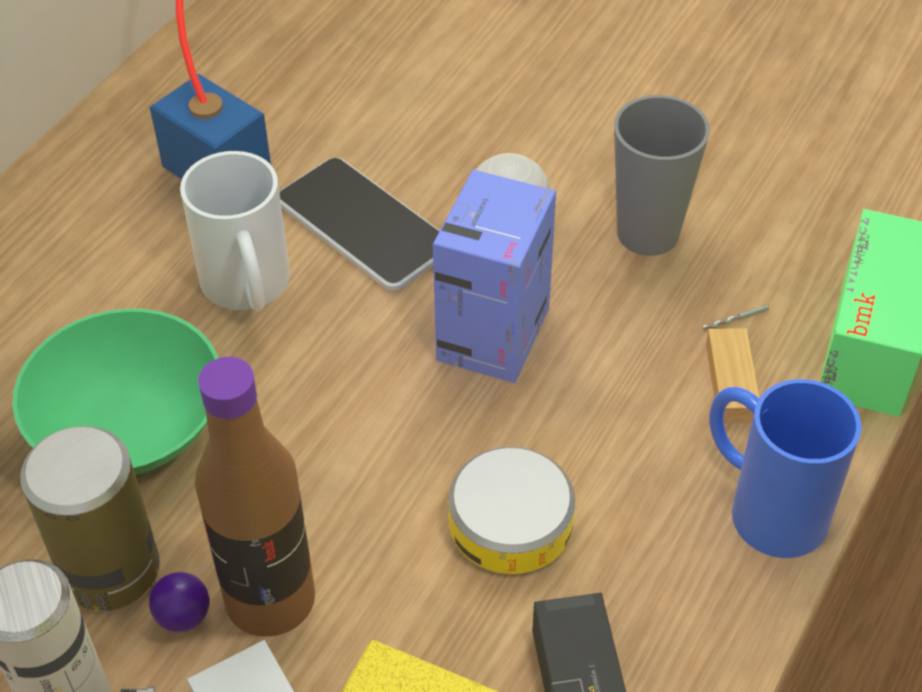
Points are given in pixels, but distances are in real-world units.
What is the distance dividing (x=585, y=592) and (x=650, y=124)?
14.77 inches

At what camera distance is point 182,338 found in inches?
42.85

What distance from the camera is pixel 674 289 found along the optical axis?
116.4cm

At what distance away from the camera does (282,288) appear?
1.161m

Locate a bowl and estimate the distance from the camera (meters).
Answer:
[118, 383], 1.101 meters

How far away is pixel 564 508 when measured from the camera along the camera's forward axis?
99.3cm

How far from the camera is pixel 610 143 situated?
127.0cm

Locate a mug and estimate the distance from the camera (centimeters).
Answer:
(780, 482), 94.8 centimeters

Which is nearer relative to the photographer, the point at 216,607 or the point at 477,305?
the point at 216,607

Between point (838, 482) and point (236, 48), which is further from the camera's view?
point (236, 48)

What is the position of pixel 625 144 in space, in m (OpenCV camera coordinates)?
(0.121, -0.148, 1.103)

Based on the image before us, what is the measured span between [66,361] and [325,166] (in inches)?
11.16

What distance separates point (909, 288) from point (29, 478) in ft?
2.011

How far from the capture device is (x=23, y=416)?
1.038 metres

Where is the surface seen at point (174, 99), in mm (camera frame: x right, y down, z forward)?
(-230, -198, 1205)

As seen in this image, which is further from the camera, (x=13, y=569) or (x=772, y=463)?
(x=772, y=463)

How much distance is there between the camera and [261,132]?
120.7 cm

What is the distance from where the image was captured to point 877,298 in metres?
1.060

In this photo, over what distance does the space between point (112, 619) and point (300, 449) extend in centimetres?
17.7
